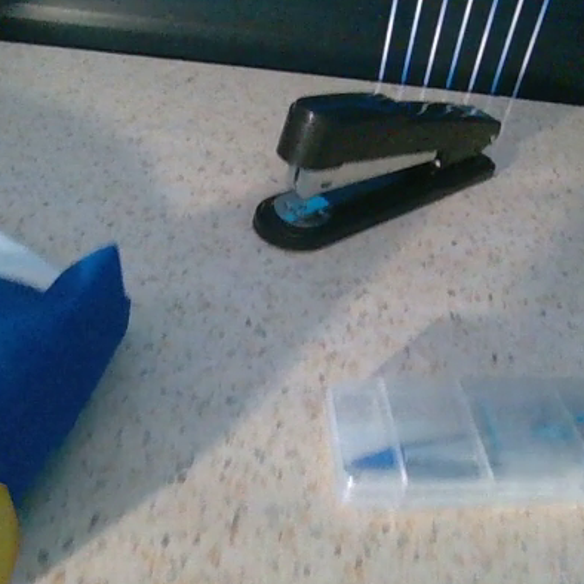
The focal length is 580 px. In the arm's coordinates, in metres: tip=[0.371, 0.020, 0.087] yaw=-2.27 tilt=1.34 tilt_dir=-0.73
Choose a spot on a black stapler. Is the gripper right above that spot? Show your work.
Black stapler: pixel (369, 157)
Where the gripper would land: below the picture
Gap right in the picture ≈ 0.037 m
Gap up in the picture ≈ 0.198 m
Picture right, in the arm's axes = (cos(yaw), sin(yaw)) = (cos(-2.27), sin(-2.27)) = (-0.644, -0.765)
Picture up, in the arm's axes = (-sin(yaw), cos(yaw)) = (0.765, -0.644)
Move = gap right · picture right + gap up · picture up = 0.037 · (-0.644, -0.765) + 0.198 · (0.765, -0.644) = (0.128, -0.156) m
New position = tip + move = (0.371, 0.020) + (0.128, -0.156) = (0.499, -0.136) m
Distance to move = √(0.128² + (-0.156)²) = 0.202 m
Lined up (within 0.02 m)? 0.202 ≥ 0.02, so no
